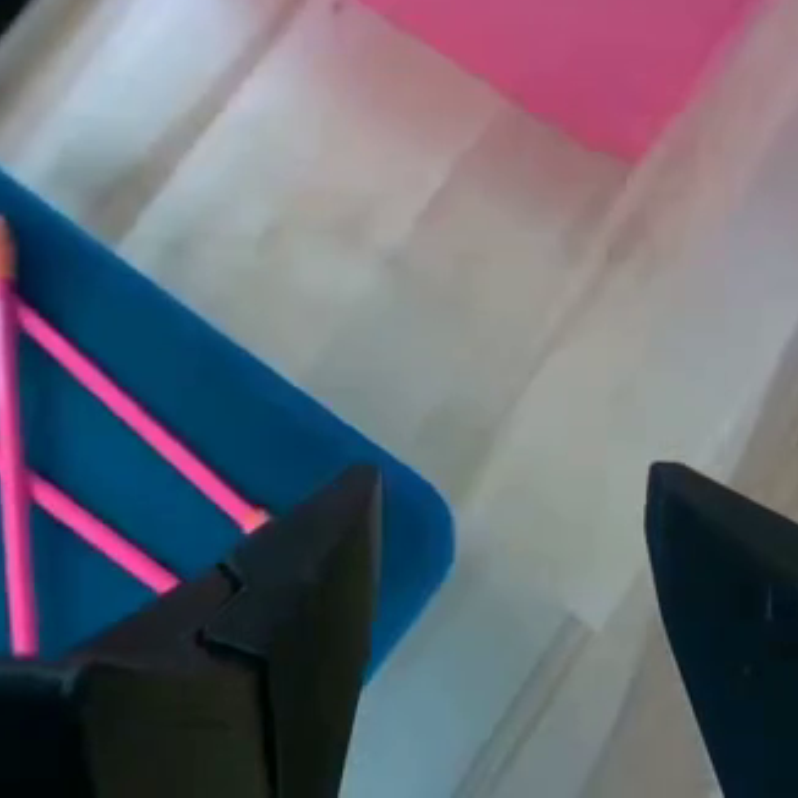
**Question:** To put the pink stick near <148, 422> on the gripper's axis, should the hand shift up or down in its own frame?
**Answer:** down

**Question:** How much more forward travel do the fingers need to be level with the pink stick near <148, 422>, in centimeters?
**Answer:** roughly 15.9 cm

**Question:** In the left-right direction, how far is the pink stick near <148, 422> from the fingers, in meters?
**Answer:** 0.119 m left

